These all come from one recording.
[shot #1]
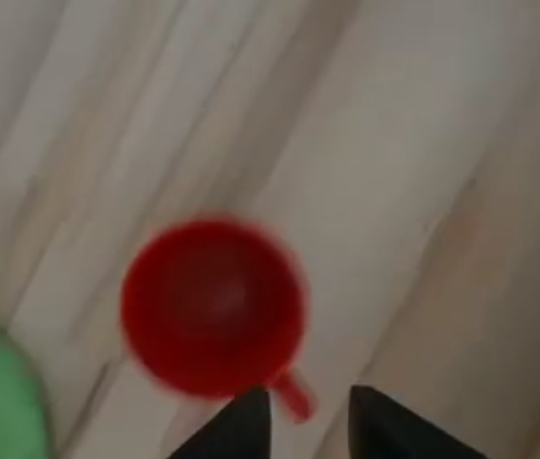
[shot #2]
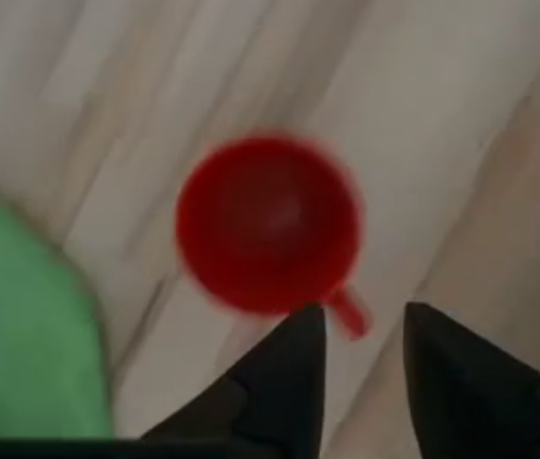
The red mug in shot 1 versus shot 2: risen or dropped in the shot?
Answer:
dropped
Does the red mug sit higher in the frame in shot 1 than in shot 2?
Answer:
no
